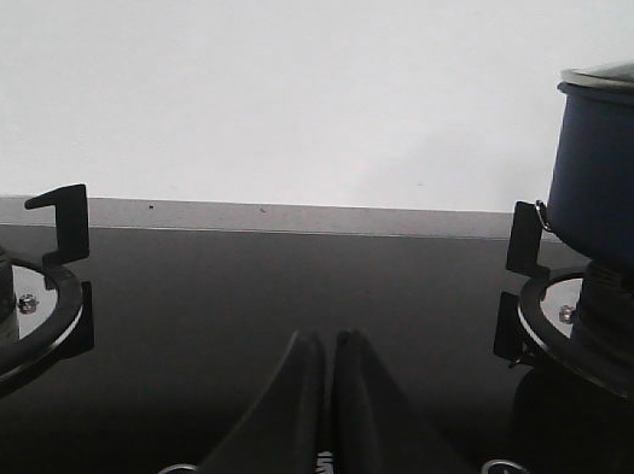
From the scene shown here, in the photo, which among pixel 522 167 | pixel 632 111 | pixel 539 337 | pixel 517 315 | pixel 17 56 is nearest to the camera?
pixel 632 111

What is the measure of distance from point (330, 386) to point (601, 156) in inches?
9.51

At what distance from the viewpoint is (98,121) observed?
0.545m

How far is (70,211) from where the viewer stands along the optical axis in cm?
37.6

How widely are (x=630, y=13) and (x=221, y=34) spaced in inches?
14.99

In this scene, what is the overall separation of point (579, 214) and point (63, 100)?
442 millimetres

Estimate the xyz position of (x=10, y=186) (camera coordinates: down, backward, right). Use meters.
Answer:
(-0.048, -0.562, -0.284)

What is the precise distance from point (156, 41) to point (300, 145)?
0.518 feet

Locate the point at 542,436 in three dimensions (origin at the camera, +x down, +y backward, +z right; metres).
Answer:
(0.089, -0.272, 0.101)

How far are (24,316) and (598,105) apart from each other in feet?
1.041

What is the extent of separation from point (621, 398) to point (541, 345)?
0.049 meters

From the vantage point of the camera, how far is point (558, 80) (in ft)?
1.850

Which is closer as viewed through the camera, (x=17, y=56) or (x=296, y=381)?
(x=296, y=381)

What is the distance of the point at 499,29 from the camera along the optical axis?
544mm

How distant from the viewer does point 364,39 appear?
21.18 inches

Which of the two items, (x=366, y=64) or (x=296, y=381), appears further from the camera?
(x=366, y=64)

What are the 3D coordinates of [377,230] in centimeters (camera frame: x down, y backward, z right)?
(-0.5, -52.5, 5.3)

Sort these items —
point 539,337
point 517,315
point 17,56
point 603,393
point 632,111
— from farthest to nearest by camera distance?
point 17,56 > point 517,315 > point 539,337 > point 603,393 > point 632,111

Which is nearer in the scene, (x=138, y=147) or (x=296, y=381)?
(x=296, y=381)

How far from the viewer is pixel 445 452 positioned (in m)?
0.075

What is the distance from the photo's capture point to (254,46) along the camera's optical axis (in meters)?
0.532

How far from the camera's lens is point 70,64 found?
525mm

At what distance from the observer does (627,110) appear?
27.2 cm
